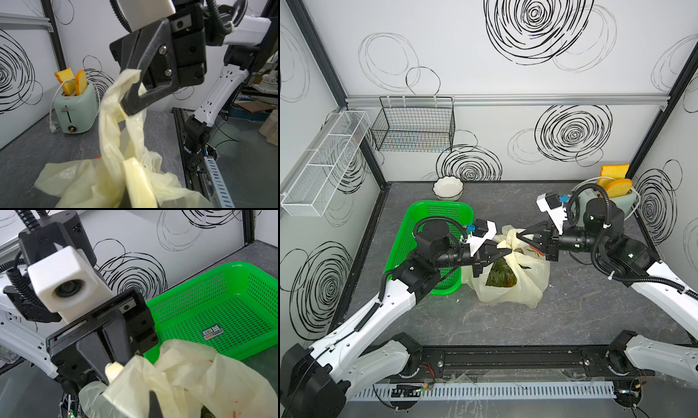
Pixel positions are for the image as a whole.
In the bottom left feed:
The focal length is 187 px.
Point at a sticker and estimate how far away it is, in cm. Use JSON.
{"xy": [212, 330], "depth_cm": 53.1}
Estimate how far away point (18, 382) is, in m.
0.69
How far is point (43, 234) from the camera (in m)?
0.12
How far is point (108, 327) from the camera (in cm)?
16.2
